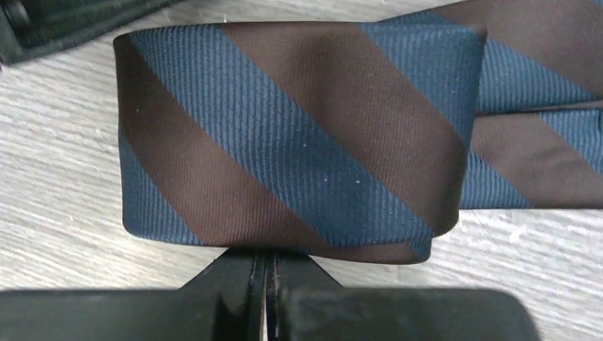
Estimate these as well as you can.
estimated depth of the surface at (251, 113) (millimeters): 97
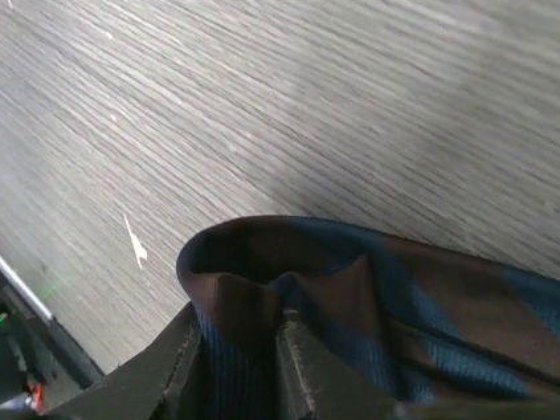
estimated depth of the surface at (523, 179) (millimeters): 120
